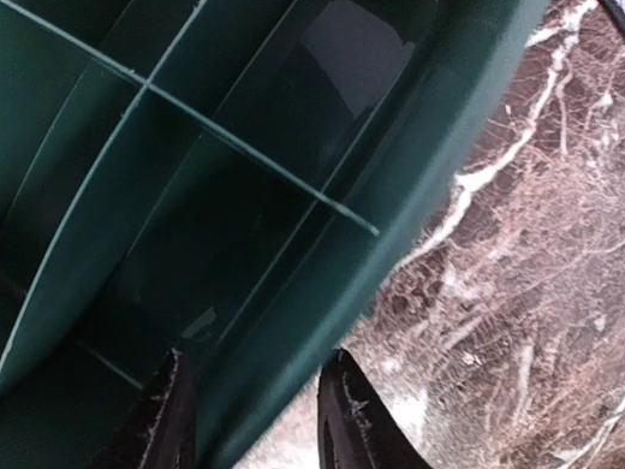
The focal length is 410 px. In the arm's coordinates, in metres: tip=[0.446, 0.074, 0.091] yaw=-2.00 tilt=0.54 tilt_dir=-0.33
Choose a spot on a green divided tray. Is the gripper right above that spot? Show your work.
Green divided tray: at (161, 141)
Where the gripper would land: (260, 370)
Error right in the image: about -0.033 m
Error up in the image: about 0.052 m
Image right, in the arm's axes = (cos(yaw), sin(yaw)) = (cos(-2.00), sin(-2.00)) = (-0.416, -0.909)
Image up, in the arm's axes = (-sin(yaw), cos(yaw)) = (0.909, -0.416)
Move = error right * image right + error up * image up = -0.033 * (-0.416, -0.909) + 0.052 * (0.909, -0.416) = (0.061, 0.008) m
Target = tip + move = (0.446, 0.074) + (0.061, 0.008) = (0.507, 0.082) m
Length of the move = sqrt(0.061^2 + 0.008^2) = 0.062 m
Lined up (within 0.02 m)? 0.062 >= 0.02, so no
